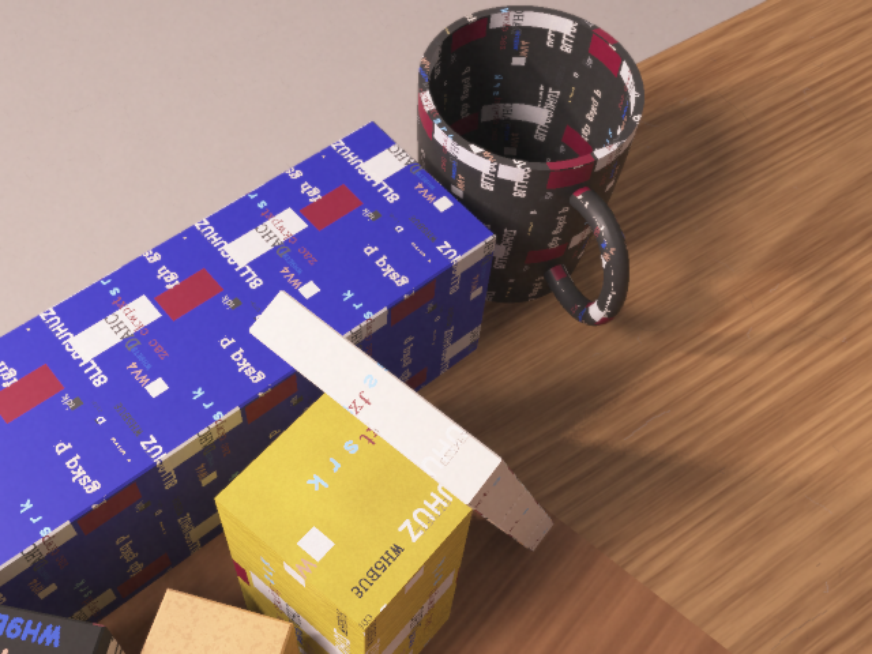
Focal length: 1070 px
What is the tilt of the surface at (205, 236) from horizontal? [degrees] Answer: 0°
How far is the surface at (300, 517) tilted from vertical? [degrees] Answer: 90°
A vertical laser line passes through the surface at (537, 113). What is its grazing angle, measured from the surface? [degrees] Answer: 5°
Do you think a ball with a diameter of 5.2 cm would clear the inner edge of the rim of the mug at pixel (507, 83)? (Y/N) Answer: Y
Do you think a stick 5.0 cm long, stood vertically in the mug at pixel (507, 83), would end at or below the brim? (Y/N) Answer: Y
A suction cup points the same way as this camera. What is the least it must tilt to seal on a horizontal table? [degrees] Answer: 32°
